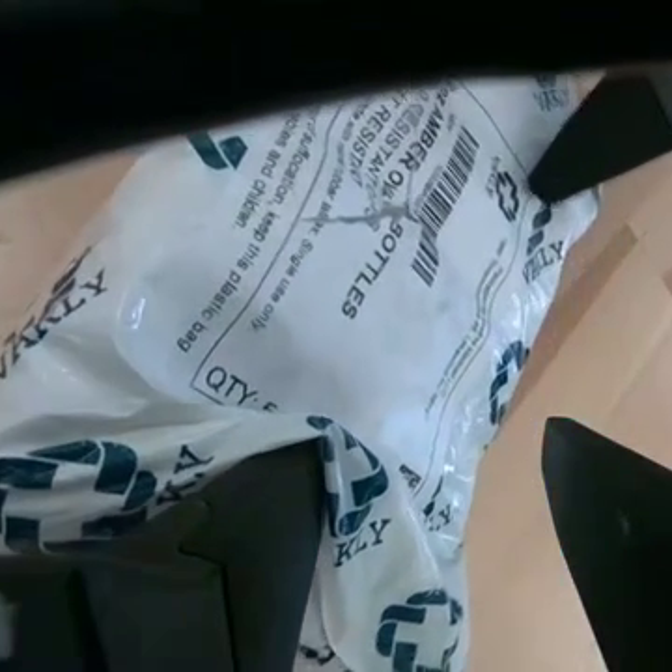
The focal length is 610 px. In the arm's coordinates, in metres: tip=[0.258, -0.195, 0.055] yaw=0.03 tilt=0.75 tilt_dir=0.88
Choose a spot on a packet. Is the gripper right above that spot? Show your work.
Packet: pixel (381, 504)
Going straight down, the gripper lands at: (399, 448)
Gap right in the image ~ -0.006 m
Gap up in the image ~ -0.011 m
Image right, in the arm's axes = (cos(yaw), sin(yaw)) = (cos(0.03), sin(0.03)) = (1.000, 0.030)
Image up, in the arm's axes = (-sin(yaw), cos(yaw)) = (-0.030, 1.000)
Move = gap right * image right + gap up * image up = -0.006 * (1.000, 0.030) + (-0.011) * (-0.030, 1.000) = (-0.006, -0.011) m
Goal = tip + move = (0.258, -0.195) + (-0.006, -0.011) = (0.252, -0.206) m
Distance to move = sqrt((-0.006)**2 + (-0.011)**2) = 0.013 m
Lined up (within 0.02 m)? 0.013 < 0.02, so yes
